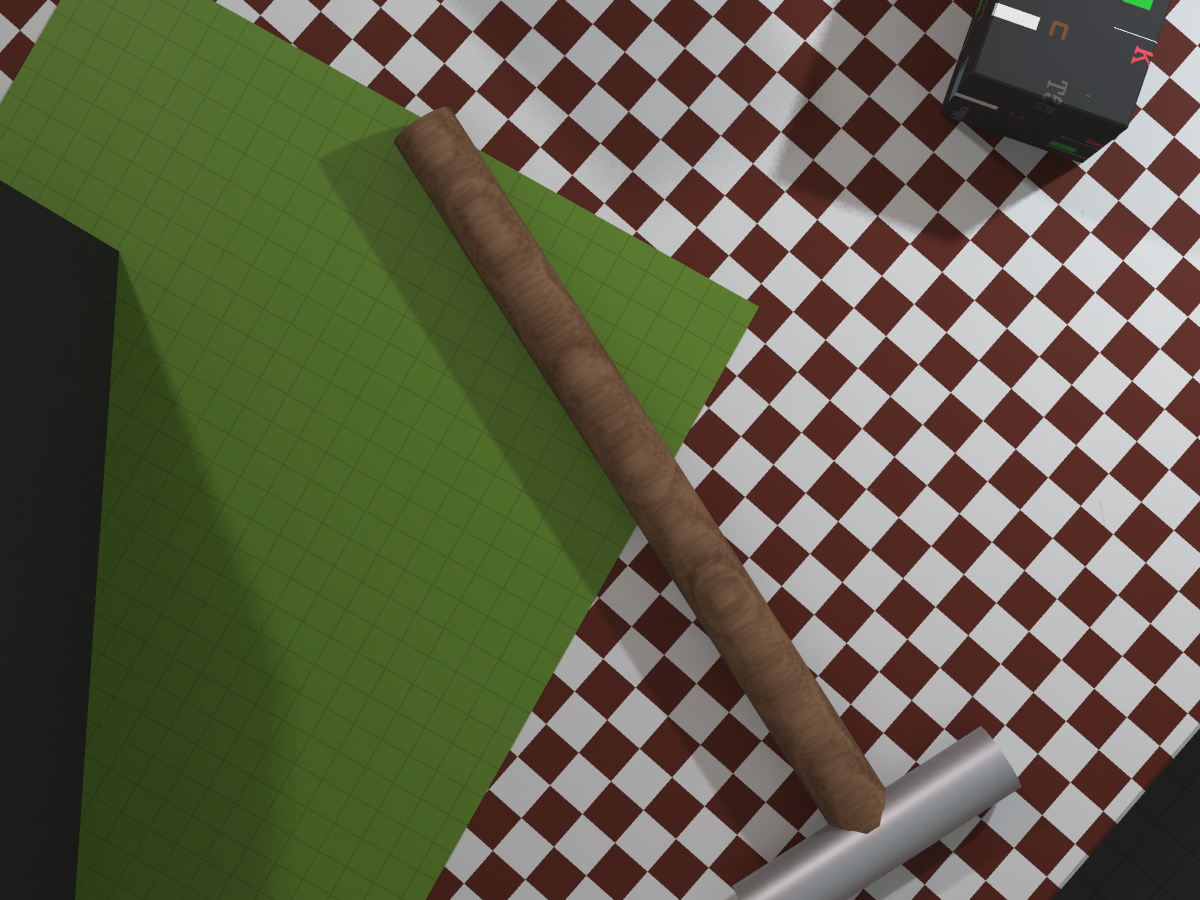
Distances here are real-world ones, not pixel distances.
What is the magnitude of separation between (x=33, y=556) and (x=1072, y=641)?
15.04 inches

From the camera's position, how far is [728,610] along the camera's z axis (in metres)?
0.750

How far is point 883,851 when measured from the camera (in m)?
0.745

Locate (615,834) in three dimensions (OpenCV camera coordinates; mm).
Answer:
(6, 145, 772)

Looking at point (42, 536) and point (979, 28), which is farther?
point (979, 28)

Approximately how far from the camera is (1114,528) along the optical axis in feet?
2.550

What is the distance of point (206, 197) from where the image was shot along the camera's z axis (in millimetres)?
782

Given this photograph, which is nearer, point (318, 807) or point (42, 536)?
point (42, 536)

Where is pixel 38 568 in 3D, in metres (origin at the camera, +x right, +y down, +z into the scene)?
(-0.191, 0.040, 0.693)

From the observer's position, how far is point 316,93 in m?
0.783

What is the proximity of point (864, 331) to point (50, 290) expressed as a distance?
30.1 cm

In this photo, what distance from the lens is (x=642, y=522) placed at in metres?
0.757

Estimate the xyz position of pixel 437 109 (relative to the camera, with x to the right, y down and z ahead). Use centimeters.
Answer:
(-6.0, -12.7, 76.0)

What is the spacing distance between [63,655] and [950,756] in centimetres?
32.5

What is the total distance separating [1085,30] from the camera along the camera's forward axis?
28.18 inches

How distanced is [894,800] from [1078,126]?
0.254 metres

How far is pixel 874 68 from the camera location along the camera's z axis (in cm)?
78.5

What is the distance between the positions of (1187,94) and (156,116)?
1.298 feet

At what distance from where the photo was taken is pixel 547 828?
772 mm
